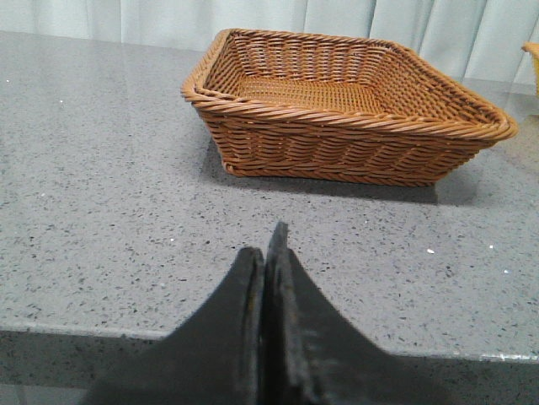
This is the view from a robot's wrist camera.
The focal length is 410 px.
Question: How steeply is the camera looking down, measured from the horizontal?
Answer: 30 deg.

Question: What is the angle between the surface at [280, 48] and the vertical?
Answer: 15 deg.

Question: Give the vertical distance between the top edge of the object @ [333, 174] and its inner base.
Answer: 58 mm.

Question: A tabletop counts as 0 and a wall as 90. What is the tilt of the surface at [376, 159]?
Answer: 59 deg.

